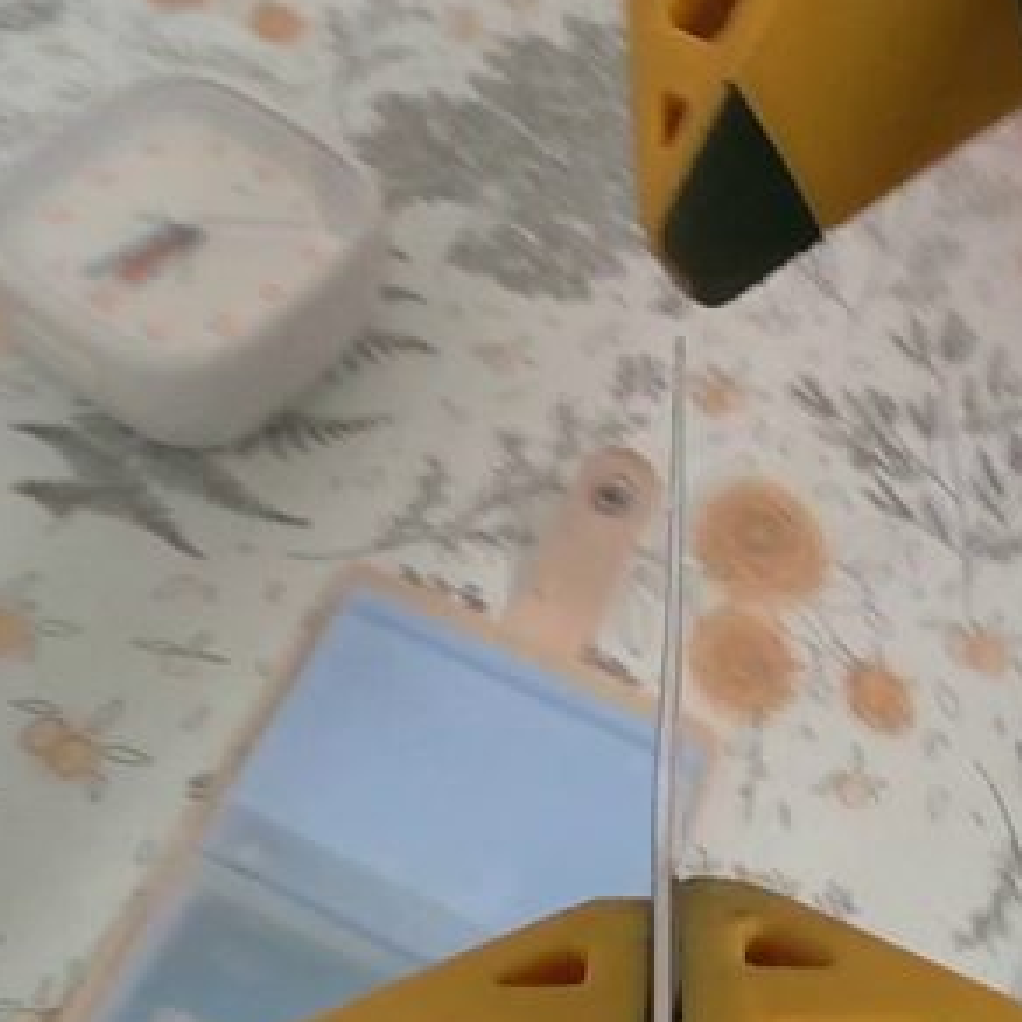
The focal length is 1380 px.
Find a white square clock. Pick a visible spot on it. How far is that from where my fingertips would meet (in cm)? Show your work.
Where the fingertips would meet: pixel (664, 961), depth ≈ 9.3 cm
White square clock: pixel (180, 253), depth ≈ 36.0 cm
Forward = object depth - fingertip depth = 36.0 - 9.3 = 26.7 cm
Right of the fingertips ≈ -12.1 cm
Down from the fingertips ≈ -8.6 cm
Straight-line distance = sqrt(forward^2 + right^2 + down^2) = sqrt(26.7^2 + (-12.1)^2 + (-8.6)^2) = 30.5 cm
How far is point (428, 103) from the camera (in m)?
0.472
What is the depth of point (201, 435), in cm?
35.5
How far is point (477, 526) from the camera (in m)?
0.371
